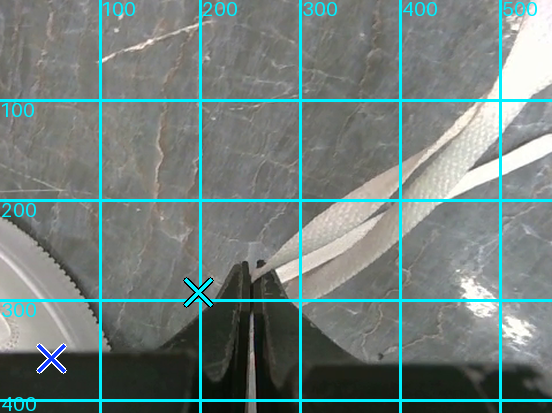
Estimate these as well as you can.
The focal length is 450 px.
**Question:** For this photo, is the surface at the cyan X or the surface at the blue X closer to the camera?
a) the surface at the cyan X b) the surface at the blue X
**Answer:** b

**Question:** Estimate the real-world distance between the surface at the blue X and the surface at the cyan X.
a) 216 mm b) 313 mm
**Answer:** a

